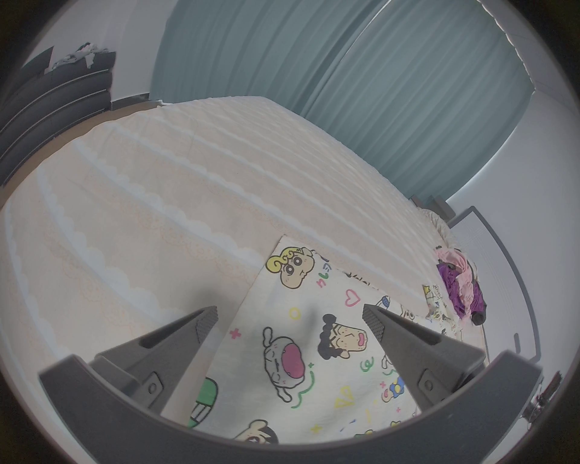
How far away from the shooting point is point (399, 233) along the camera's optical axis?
411 mm

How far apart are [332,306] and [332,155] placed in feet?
1.742

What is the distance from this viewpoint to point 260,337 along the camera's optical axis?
0.101m

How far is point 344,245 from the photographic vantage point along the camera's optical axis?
0.231m

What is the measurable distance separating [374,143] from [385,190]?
0.741 m

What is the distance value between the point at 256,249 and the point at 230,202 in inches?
2.63

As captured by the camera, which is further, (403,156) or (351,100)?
(403,156)

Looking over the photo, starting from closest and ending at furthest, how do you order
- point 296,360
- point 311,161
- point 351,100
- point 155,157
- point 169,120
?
point 296,360, point 155,157, point 169,120, point 311,161, point 351,100

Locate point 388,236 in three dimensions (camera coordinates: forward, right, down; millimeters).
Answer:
(347, 245, 11)

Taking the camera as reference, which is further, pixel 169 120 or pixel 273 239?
pixel 169 120

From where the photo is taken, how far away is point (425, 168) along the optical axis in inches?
44.68

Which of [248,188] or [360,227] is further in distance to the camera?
[360,227]

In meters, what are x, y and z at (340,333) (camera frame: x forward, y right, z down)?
(0.131, 0.050, 0.098)

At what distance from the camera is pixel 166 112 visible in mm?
230

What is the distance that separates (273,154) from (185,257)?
0.269 meters

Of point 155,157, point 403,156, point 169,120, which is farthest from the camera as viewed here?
point 403,156

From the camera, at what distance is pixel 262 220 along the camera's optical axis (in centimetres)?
18.0

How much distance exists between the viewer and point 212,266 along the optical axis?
0.122m

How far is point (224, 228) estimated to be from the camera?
149mm

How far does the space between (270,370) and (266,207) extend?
0.169 meters

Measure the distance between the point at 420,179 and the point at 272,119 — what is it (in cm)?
156.7

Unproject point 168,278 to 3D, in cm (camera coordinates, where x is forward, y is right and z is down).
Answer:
(9.9, -9.2, 3.6)

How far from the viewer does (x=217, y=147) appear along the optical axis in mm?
230
